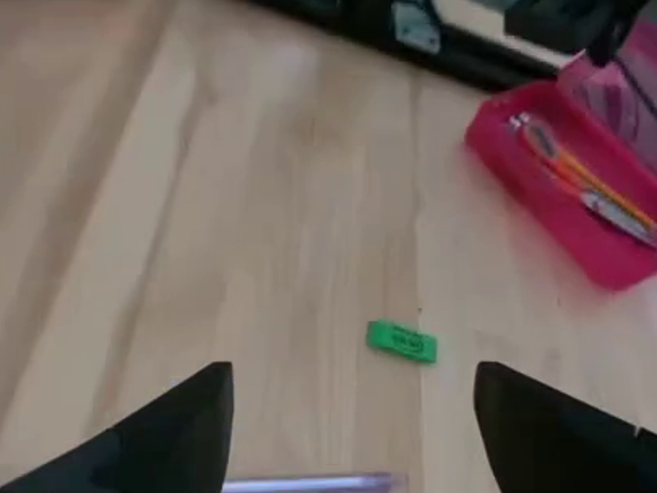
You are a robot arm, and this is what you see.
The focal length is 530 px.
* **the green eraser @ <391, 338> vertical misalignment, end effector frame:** 4 inches down.
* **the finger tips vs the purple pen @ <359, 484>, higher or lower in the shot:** Higher.
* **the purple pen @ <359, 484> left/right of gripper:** Right.
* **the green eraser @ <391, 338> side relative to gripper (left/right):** Right.
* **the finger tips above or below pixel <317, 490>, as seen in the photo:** Above.
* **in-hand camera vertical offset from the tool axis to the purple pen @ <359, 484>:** 6 inches down.
